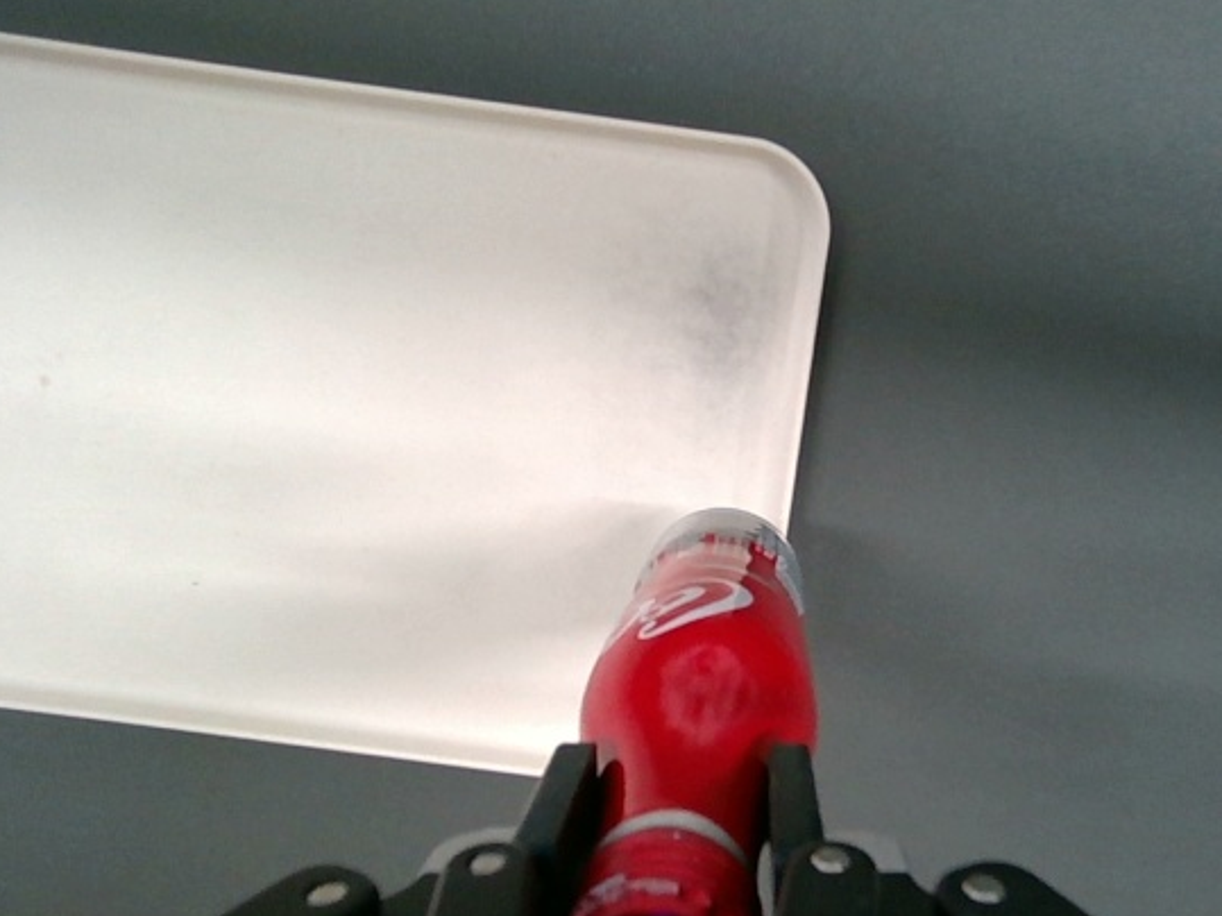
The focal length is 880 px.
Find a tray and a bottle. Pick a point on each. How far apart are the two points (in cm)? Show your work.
Tray: at (368, 372), depth ~ 35.3 cm
Bottle: at (701, 683), depth ~ 15.6 cm
Gap across the image ~ 16.3 cm
Depth gap = 35.3 - 15.6 = 19.7 cm
Straight-line distance = sqrt(gap across the image**2 + depth gap**2) = sqrt(16.3**2 + 19.7**2) = 25.6 cm
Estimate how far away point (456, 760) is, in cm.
37.3
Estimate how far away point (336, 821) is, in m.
0.38
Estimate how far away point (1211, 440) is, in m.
0.36
